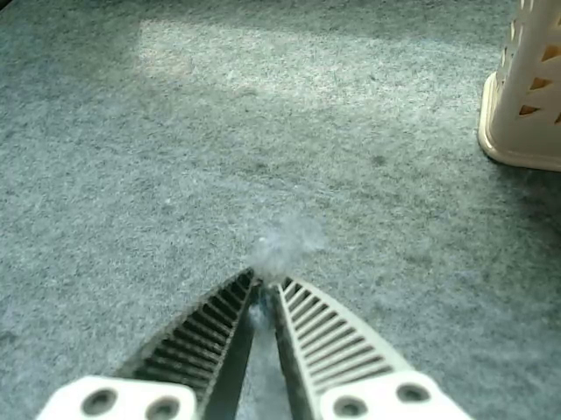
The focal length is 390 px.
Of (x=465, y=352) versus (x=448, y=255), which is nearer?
(x=465, y=352)

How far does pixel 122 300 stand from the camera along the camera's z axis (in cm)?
20.5

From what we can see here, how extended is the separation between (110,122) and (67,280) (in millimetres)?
119

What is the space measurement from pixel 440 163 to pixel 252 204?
0.344 feet

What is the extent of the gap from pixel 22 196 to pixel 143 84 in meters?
0.115

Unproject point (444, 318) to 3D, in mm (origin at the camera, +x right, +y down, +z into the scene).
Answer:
(71, 47, 172)

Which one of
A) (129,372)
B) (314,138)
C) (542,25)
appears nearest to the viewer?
(129,372)

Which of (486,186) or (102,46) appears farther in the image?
(102,46)

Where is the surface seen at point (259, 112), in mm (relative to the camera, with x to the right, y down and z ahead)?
(-13, -64, 261)

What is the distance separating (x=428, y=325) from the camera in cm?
17.2

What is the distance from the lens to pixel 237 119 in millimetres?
261

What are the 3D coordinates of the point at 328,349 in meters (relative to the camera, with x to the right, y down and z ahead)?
(0.011, 0.033, 0.092)

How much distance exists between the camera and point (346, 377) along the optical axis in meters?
0.084

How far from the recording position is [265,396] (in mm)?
169

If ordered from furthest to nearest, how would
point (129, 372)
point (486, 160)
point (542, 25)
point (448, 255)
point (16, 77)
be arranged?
point (16, 77) → point (486, 160) → point (448, 255) → point (542, 25) → point (129, 372)

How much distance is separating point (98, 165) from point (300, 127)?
0.135 meters

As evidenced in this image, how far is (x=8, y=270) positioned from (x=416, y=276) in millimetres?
223

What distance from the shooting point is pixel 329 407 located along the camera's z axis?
71 mm

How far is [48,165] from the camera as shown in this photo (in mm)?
269

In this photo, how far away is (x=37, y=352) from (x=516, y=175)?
25.8 centimetres

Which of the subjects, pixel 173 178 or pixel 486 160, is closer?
pixel 486 160

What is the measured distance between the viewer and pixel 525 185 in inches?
7.82

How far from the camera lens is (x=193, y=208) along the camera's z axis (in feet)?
0.749
